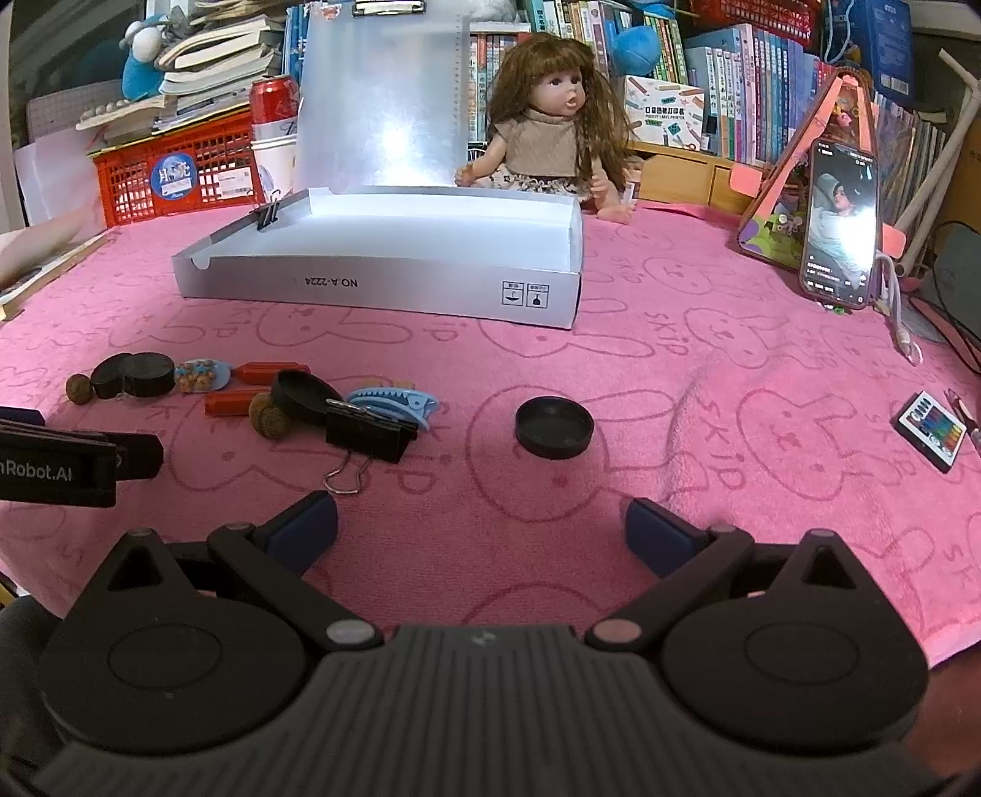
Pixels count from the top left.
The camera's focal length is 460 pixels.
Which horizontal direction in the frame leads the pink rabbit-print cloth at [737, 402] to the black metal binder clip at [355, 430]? left
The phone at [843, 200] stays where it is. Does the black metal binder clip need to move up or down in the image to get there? up
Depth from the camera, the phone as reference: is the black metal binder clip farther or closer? closer
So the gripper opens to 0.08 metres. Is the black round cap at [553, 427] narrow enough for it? yes
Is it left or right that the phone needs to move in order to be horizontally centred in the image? left
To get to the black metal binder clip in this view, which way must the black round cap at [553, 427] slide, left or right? left
